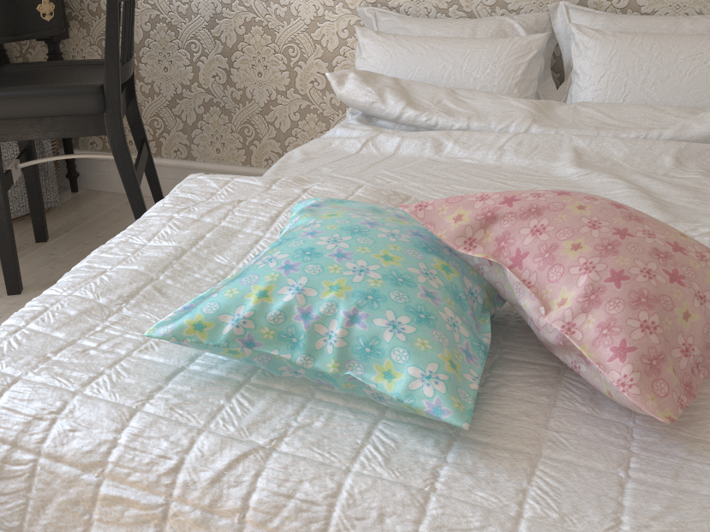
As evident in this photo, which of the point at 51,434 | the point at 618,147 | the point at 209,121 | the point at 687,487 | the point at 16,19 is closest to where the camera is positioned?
the point at 687,487

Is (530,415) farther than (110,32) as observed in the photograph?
No

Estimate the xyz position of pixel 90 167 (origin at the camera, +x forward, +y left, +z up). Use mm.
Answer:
(2918, 1026, 383)

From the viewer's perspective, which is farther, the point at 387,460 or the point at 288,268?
the point at 288,268

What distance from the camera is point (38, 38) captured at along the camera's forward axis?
8.75ft

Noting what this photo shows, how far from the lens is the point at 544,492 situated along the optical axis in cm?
71

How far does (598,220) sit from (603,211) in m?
0.02

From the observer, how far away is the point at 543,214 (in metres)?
0.87

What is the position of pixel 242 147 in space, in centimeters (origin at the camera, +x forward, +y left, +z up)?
(266, 40, 42)

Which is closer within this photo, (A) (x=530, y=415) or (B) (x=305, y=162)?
(A) (x=530, y=415)

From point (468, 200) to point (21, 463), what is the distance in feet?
1.86

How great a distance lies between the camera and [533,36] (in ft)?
6.37

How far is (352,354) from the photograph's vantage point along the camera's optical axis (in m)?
0.80

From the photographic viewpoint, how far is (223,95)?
8.54 ft

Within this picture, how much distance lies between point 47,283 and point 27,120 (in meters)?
0.51

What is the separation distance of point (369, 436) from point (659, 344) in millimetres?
302

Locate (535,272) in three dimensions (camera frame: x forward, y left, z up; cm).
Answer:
(84, -20, -1)

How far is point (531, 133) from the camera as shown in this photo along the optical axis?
171cm

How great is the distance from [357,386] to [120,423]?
25 centimetres

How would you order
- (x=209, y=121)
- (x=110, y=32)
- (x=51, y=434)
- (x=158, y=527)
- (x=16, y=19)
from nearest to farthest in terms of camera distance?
(x=158, y=527) < (x=51, y=434) < (x=110, y=32) < (x=16, y=19) < (x=209, y=121)

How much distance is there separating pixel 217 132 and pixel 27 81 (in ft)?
2.34

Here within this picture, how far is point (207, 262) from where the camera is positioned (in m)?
1.13

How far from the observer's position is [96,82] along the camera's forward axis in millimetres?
2086
